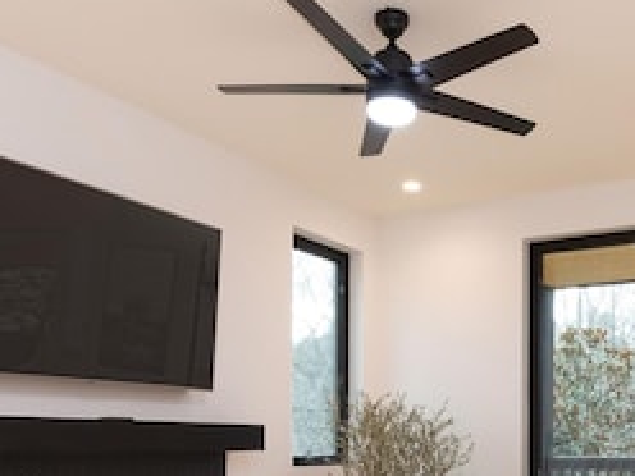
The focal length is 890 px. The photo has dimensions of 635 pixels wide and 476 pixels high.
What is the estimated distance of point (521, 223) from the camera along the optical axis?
230 inches

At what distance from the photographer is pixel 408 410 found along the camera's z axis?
6062mm

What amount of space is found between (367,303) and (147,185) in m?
2.12

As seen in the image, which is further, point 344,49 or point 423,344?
point 423,344

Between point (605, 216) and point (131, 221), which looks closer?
point (131, 221)

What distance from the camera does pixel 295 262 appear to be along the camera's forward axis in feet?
19.2

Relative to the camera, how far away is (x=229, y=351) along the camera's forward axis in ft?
16.6

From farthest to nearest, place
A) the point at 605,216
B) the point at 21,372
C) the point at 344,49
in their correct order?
1. the point at 605,216
2. the point at 21,372
3. the point at 344,49

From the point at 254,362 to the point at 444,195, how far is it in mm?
1681

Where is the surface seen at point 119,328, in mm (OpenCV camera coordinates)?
(-870, 422, 4251)

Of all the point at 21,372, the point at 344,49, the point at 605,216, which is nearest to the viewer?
the point at 344,49

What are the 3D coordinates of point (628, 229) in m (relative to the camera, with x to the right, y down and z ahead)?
(1.95, -0.07, 5.43)

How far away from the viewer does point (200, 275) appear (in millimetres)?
4770

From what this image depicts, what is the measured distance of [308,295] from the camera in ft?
19.5

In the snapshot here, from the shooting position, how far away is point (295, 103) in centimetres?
440

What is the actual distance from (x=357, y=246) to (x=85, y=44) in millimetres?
2710

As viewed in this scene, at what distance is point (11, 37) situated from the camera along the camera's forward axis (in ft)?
13.2

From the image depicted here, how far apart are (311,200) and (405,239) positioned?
858 mm

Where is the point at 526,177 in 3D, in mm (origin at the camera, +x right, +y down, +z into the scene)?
(1287, -376, 5452)

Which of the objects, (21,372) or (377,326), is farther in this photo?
(377,326)

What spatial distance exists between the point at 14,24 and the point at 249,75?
0.92 meters

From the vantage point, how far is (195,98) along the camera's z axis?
4515 millimetres

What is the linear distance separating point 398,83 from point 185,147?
1.99 metres
